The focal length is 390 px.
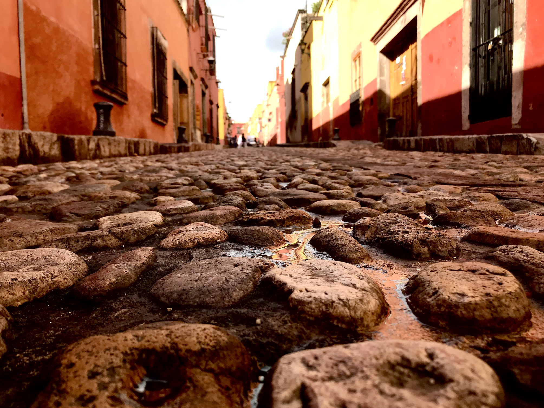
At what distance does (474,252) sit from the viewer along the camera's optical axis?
1095 mm

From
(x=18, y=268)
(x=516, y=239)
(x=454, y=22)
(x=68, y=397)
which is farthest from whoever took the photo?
(x=454, y=22)

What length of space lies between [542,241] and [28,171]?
3.40 metres

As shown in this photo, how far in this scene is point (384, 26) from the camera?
27.4 ft

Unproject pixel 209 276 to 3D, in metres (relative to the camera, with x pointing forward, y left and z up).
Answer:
(0.89, 0.14, -0.17)

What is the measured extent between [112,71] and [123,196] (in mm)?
4556

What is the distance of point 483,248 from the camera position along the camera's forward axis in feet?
3.67

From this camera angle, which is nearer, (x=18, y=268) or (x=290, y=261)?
(x=18, y=268)

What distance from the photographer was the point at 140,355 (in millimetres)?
591

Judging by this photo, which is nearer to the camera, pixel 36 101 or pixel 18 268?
pixel 18 268

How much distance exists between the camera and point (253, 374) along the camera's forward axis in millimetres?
603

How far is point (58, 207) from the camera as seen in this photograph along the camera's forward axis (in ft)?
5.73

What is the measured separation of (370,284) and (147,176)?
104 inches

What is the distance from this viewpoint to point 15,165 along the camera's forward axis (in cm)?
336

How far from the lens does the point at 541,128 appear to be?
396cm

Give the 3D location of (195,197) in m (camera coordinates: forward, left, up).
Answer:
(2.12, 0.42, 0.03)

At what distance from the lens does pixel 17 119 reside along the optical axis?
3651 mm

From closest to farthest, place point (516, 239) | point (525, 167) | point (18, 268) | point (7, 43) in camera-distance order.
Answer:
point (18, 268) < point (516, 239) < point (525, 167) < point (7, 43)

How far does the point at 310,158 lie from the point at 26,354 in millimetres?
5134

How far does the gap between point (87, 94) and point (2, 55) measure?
173 centimetres

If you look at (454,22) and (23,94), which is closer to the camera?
(23,94)

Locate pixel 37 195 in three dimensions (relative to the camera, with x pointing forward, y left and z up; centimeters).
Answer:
(214, 130, 5)

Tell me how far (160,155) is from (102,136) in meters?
1.82
